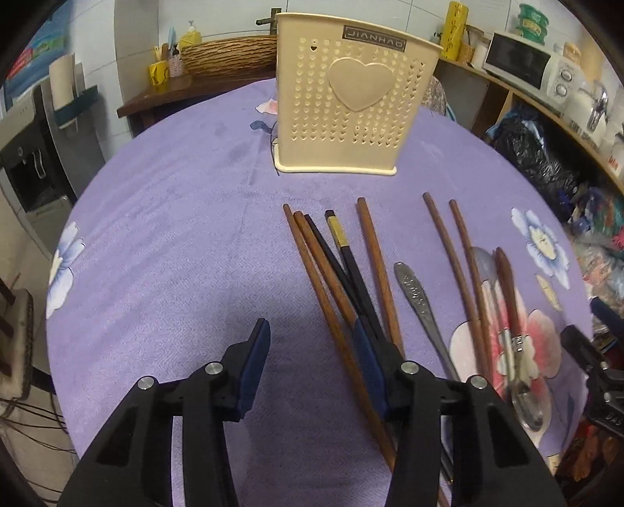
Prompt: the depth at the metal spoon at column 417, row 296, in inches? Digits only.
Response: 6.1

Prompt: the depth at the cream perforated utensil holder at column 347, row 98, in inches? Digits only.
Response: 6.5

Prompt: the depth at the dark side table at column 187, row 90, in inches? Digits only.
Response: 19.9

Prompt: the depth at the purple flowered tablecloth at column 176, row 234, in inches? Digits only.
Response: 6.5

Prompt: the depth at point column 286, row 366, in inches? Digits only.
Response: 4.8

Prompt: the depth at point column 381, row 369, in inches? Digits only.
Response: 3.0

